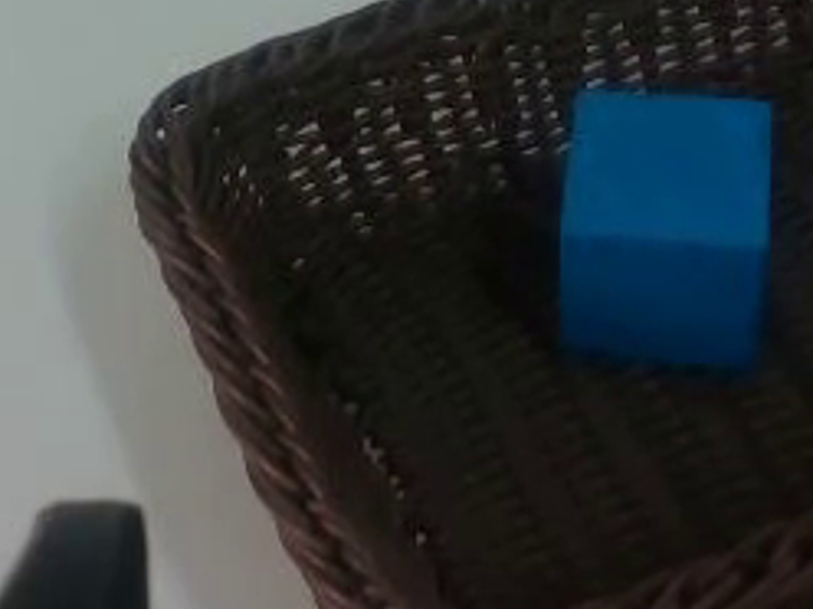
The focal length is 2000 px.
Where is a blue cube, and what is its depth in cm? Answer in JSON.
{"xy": [663, 227], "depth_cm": 49.0}
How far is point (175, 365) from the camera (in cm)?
56.0
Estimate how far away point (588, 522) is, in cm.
49.7
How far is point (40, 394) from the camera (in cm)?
55.8
